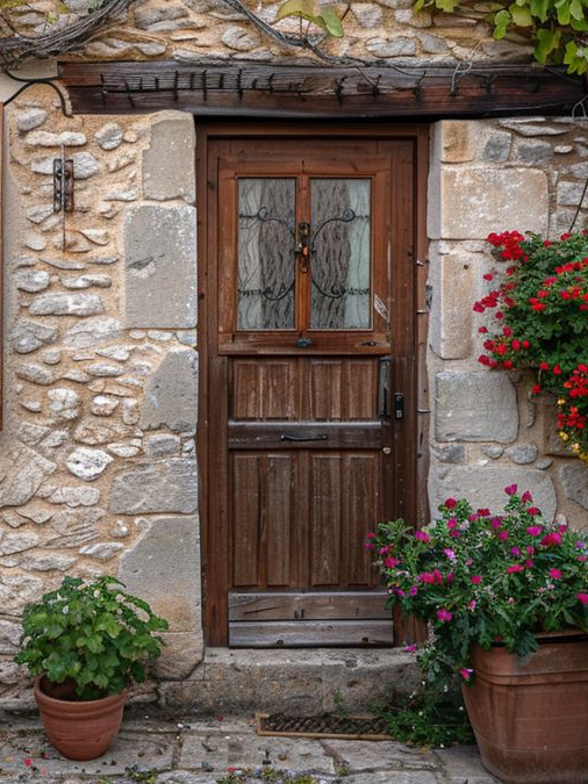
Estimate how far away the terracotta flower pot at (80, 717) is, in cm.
346.9
